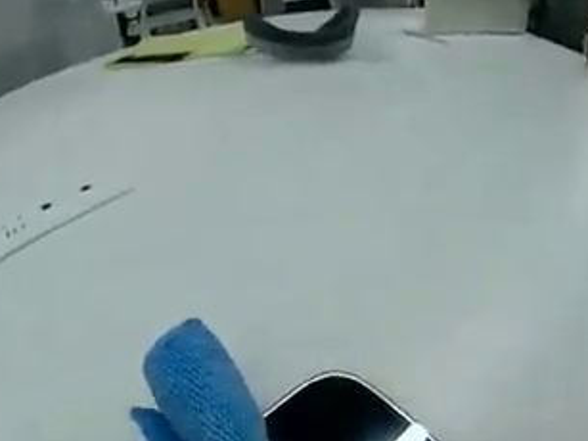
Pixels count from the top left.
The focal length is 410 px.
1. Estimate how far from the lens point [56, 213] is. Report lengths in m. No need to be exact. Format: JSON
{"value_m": 0.25}
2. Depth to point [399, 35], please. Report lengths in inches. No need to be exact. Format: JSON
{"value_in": 30}
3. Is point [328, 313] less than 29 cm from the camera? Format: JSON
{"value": true}
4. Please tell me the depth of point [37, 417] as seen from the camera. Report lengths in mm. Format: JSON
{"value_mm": 131}
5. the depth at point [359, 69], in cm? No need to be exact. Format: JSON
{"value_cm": 51}
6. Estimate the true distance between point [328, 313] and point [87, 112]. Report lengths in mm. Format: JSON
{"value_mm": 408}
